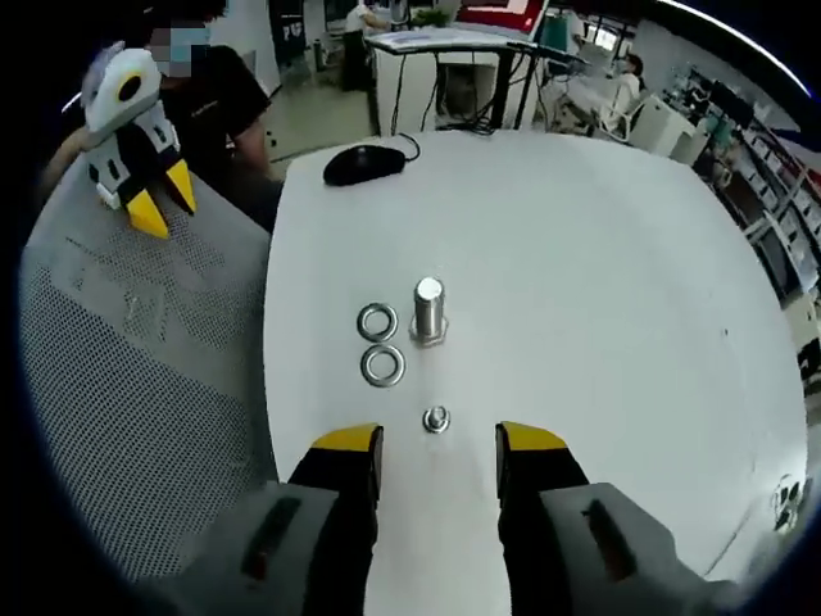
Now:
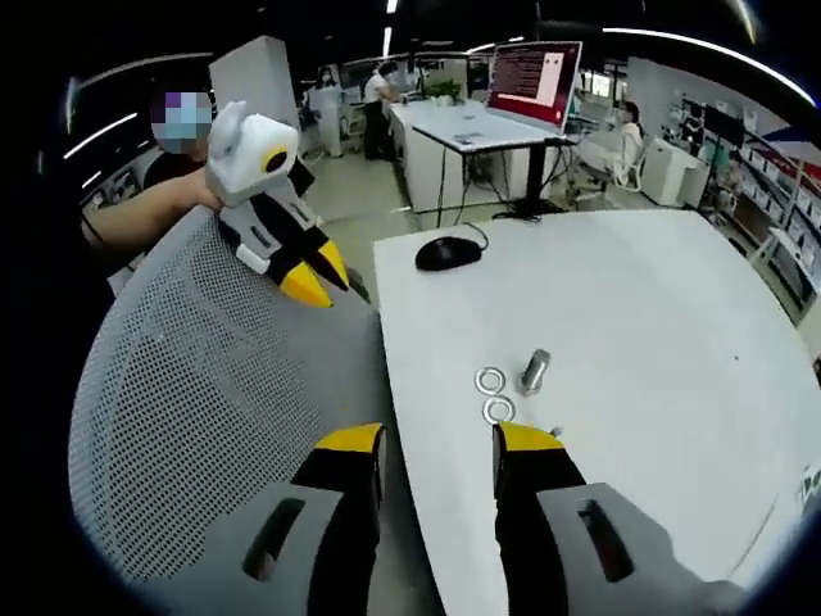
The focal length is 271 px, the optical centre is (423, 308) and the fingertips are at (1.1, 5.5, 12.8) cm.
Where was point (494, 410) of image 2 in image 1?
[376, 363]
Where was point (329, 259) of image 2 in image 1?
[174, 181]
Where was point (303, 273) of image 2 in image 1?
[143, 202]
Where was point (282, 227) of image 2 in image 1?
[138, 155]
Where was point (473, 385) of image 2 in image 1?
[356, 329]
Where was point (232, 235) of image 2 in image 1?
[95, 174]
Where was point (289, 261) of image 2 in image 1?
[131, 190]
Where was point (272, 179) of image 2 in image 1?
[133, 107]
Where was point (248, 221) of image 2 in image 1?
[108, 156]
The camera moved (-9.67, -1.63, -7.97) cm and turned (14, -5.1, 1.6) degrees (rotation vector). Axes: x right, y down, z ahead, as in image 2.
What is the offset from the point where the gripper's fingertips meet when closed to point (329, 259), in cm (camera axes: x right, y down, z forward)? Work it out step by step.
Same point in image 1: (174, 181)
Lens distortion: too large to triangulate
Depth by eye ≈ 24.0 cm
Right of the camera ≈ -8.9 cm
Down from the camera ≈ -4.5 cm
From the fingertips = (right, down, depth) - fingertips = (-8.9, -4.5, 24.0) - (1.1, 5.5, 12.8) = (-10.0, -10.0, 11.2) cm
Between the fingers? no
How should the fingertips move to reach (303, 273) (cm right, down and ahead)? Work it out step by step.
Same point in image 1: (143, 202)
Lens distortion: too large to triangulate
Depth by eye ≈ 21.3 cm
Right of the camera ≈ -10.2 cm
Down from the camera ≈ -2.9 cm
From the fingertips = (right, down, depth) - fingertips = (-10.2, -2.9, 21.3) - (1.1, 5.5, 12.8) = (-11.3, -8.4, 8.5) cm
Between the fingers? no
